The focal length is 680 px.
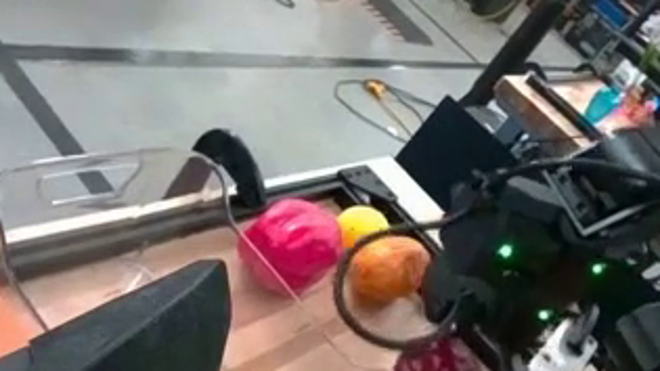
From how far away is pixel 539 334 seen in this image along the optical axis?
0.524 m

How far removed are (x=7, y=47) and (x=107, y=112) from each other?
33.7cm

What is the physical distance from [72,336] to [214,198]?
561mm

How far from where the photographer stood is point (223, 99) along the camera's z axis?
8.532ft

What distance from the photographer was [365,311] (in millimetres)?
657

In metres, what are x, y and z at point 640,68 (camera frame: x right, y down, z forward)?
(1.086, -0.412, 2.249)

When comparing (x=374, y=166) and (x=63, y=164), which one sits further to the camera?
(x=374, y=166)

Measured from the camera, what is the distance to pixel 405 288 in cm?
65.9

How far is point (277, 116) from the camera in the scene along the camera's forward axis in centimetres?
274.7

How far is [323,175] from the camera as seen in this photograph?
773 mm

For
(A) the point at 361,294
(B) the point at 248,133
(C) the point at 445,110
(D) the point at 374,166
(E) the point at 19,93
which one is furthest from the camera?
(B) the point at 248,133

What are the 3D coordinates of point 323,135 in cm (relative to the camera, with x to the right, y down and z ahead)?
(-1.7, -20.8, 283.2)

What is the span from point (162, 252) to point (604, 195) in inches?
13.72

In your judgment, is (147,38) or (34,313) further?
(147,38)

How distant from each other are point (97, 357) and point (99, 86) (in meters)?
2.318

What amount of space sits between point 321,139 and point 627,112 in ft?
4.110

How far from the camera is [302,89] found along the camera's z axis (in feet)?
9.952

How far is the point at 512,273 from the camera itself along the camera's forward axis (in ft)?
1.578

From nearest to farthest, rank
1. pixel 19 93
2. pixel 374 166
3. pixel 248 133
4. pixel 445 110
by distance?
1. pixel 374 166
2. pixel 445 110
3. pixel 19 93
4. pixel 248 133

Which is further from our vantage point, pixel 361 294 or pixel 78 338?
pixel 361 294

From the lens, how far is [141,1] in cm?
281.9

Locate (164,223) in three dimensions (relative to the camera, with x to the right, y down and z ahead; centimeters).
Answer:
(-13.4, 3.1, 58.6)

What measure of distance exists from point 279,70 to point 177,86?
2.112 feet
